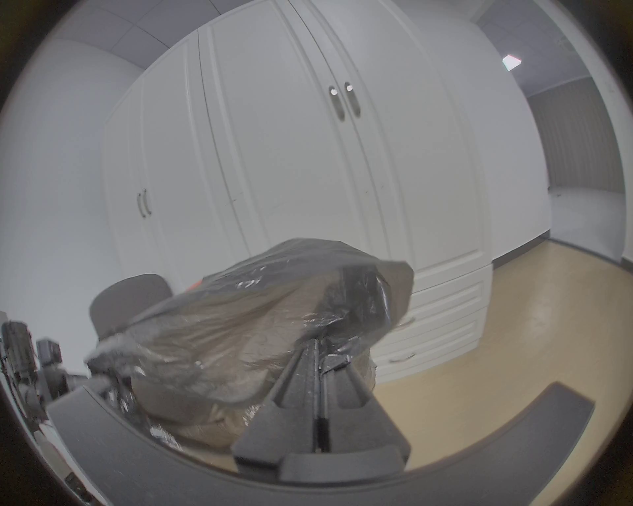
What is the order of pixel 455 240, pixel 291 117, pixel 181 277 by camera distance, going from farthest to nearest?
pixel 181 277 > pixel 455 240 > pixel 291 117

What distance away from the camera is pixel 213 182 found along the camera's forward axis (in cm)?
44.8

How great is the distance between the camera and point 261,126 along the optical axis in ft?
1.311

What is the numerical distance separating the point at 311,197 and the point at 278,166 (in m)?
0.125

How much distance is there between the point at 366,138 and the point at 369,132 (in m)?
0.021

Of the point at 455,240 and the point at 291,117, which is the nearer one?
the point at 291,117

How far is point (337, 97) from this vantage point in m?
0.362

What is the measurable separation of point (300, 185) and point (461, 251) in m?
0.538

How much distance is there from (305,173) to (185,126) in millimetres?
466

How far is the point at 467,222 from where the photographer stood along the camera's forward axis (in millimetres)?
425

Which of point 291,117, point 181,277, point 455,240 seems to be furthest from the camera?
point 181,277

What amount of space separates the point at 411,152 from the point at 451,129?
0.172 metres

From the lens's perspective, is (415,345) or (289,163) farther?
(415,345)

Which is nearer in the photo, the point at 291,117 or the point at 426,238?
the point at 291,117

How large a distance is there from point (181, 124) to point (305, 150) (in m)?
0.468

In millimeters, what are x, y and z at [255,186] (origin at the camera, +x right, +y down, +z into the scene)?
(-172, -189, 446)

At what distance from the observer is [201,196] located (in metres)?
0.462

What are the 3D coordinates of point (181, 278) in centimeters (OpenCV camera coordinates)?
(-51.4, 9.3, 54.4)

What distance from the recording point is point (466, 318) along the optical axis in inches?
19.93

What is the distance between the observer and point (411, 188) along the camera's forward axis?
419mm

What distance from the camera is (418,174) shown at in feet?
1.333

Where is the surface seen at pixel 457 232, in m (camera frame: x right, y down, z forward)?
(0.435, -0.067, 0.436)

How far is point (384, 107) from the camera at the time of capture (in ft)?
1.190
